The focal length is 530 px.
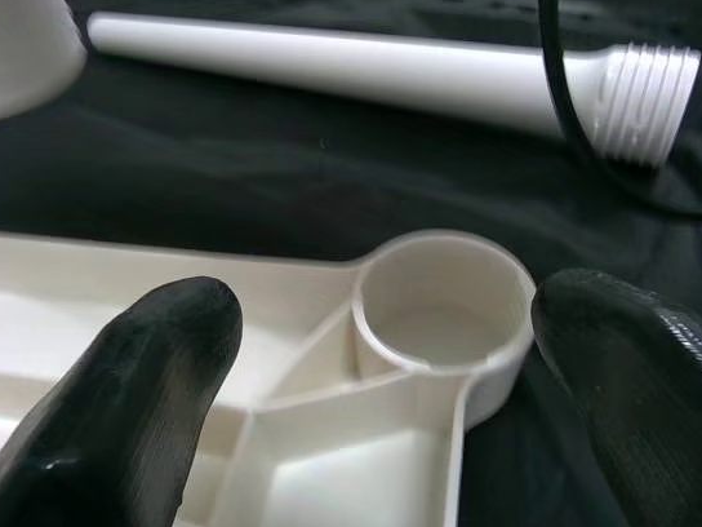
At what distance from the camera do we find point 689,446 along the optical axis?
64 mm

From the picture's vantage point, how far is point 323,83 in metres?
0.296

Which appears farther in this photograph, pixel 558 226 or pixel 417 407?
pixel 558 226

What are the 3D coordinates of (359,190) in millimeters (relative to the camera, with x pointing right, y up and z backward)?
(3, 32, -236)

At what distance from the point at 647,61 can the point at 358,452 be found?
195 millimetres

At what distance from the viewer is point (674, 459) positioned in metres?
0.067

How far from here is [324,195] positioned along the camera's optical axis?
0.775 ft

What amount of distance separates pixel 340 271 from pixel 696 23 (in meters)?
0.304

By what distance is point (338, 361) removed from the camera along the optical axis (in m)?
0.161

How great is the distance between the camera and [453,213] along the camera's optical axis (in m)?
0.217

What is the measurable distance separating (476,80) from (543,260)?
10.7 cm

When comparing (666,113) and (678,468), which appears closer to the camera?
(678,468)

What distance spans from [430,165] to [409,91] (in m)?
0.052

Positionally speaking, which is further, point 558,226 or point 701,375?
point 558,226

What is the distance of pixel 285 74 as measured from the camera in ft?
1.002

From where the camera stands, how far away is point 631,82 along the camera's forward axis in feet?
0.719

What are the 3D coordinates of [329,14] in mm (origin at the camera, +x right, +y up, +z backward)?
(-16, 181, -382)
